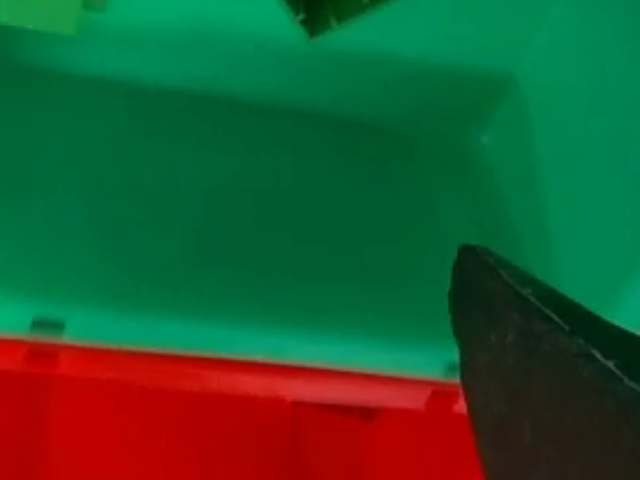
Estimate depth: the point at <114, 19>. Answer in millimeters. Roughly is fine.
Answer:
216 mm
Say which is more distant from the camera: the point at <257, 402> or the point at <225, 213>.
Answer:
the point at <257, 402>
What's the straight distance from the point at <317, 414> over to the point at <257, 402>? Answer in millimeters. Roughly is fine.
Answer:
21 mm
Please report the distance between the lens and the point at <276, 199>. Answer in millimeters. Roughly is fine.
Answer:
216 mm
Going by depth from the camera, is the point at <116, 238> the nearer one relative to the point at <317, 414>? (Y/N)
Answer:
Y
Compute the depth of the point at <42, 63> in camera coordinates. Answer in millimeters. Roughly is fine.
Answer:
221 mm
